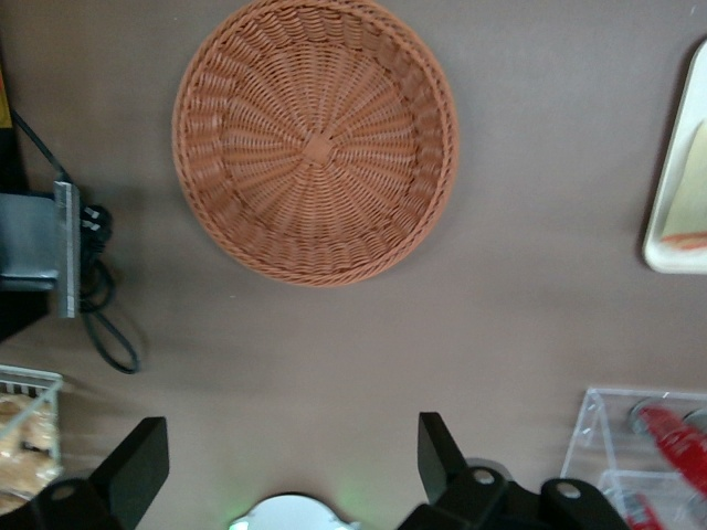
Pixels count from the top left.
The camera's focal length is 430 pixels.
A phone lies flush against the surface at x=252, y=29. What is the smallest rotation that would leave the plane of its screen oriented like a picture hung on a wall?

30 deg

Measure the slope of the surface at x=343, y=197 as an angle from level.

1 deg

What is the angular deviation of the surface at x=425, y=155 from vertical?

30 deg

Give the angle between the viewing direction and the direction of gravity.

19 deg

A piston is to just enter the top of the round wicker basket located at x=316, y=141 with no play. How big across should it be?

27 centimeters

